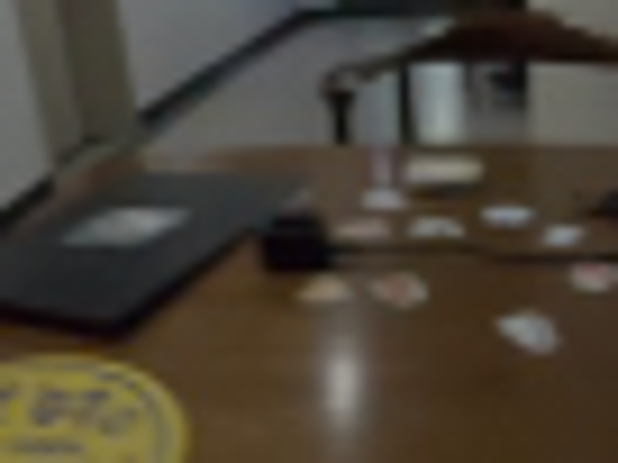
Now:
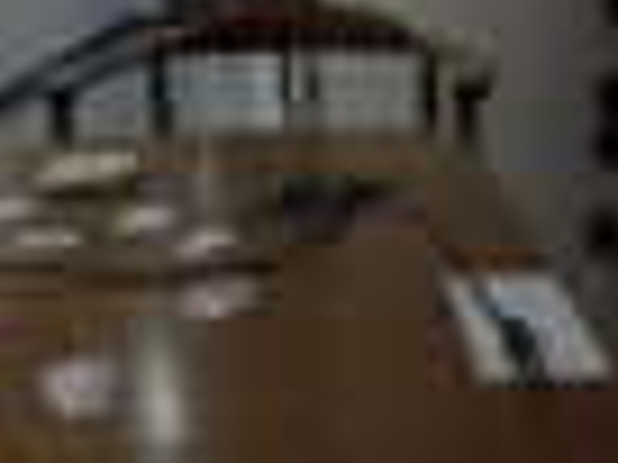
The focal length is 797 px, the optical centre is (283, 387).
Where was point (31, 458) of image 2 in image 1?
[522, 375]
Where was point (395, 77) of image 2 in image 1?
[611, 90]
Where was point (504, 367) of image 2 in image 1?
out of view
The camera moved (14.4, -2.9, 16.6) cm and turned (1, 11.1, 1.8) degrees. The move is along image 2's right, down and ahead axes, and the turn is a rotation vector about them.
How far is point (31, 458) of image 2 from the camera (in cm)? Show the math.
Match in image 1: (522, 375)
Lens distortion: too large to triangulate
Estimated depth ≈ 29.1 cm
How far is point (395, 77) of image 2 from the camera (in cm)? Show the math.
Match in image 1: (611, 90)
Lens distortion: too large to triangulate
Estimated depth ≈ 163.8 cm
